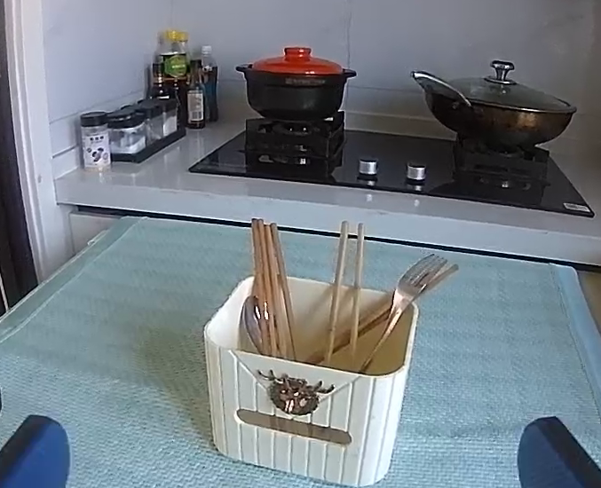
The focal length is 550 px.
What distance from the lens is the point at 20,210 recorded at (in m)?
0.930

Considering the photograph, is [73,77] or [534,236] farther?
[73,77]

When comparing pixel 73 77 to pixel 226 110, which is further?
pixel 226 110

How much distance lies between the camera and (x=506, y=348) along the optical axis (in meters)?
0.620

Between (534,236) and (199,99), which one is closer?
(534,236)

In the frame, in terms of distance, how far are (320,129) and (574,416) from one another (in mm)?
782

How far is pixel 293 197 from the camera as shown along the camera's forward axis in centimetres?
89.4

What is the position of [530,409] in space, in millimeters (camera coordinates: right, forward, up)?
(241, 517, -172)

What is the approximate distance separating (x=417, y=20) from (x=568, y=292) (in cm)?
80.8

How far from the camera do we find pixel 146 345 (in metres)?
0.606

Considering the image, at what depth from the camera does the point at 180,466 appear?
1.467 feet

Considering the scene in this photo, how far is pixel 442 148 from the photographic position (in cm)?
121.4

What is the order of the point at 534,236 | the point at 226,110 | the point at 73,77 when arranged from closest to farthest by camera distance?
the point at 534,236 < the point at 73,77 < the point at 226,110

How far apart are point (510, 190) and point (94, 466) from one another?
83.5cm

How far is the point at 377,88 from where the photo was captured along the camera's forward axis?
1339 millimetres

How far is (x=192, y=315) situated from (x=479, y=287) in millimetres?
402

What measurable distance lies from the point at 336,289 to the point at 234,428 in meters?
0.154

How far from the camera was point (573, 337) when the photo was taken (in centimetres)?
63.6

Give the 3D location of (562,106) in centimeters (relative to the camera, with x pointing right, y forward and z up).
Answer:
(51.4, 96.2, 27.1)

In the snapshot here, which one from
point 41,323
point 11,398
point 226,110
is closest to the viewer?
point 11,398

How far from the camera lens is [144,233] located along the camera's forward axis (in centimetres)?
88.4

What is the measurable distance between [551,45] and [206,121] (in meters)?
0.899

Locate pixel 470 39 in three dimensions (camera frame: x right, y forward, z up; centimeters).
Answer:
(42.0, 123.2, 50.4)
